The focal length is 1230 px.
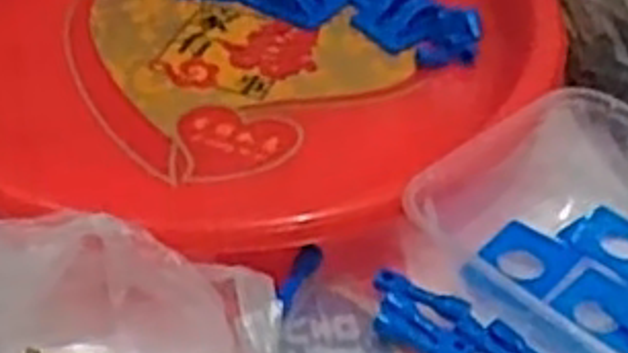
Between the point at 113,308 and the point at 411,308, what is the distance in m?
0.109

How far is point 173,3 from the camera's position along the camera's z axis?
61.6cm

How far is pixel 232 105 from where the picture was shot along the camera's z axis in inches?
21.62

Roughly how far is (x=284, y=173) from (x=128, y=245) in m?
0.104

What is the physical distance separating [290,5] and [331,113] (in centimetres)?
8.5

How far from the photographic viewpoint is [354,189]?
514mm

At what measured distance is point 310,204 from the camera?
20.05 inches

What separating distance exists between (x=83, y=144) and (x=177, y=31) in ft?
0.315

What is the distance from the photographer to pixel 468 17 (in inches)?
23.26

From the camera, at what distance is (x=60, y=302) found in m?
0.442

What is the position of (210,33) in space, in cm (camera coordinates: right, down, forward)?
(-5.0, -6.9, 59.2)

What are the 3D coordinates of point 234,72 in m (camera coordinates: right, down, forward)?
(-0.037, -0.048, 0.568)

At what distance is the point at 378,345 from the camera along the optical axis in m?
0.451

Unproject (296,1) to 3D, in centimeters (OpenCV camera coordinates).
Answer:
(-0.9, -8.7, 61.0)

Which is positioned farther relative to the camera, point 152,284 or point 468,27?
point 468,27

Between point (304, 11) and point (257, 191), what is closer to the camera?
point (257, 191)

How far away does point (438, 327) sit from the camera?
1.464ft

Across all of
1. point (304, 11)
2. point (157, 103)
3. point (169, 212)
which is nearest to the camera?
point (169, 212)

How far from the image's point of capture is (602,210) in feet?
1.642

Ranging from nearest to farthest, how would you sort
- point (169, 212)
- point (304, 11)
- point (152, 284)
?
1. point (152, 284)
2. point (169, 212)
3. point (304, 11)

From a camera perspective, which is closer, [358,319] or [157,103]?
[358,319]

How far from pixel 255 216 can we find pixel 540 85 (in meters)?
0.139

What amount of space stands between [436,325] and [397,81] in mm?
155
